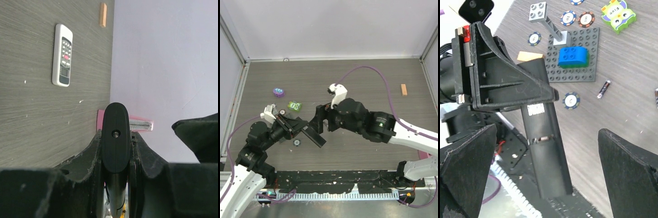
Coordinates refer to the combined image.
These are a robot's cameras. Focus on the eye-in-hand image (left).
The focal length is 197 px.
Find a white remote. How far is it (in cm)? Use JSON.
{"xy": [62, 55], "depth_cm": 42.6}
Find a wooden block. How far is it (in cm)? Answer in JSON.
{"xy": [103, 14], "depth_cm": 67.0}
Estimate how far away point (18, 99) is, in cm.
33.6
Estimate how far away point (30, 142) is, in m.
0.372
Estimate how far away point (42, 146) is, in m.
0.408
